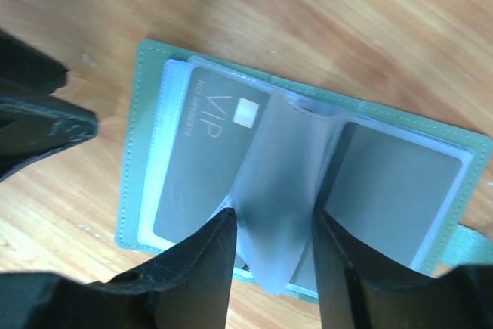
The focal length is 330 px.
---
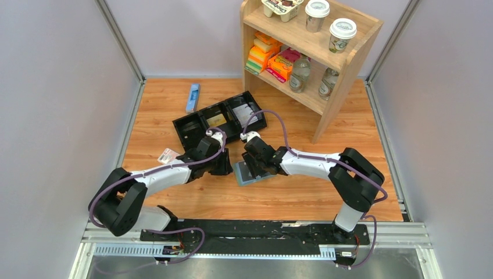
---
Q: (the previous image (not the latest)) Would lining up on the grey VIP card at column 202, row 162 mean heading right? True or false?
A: False
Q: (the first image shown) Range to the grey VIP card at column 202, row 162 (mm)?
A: ~148 millimetres
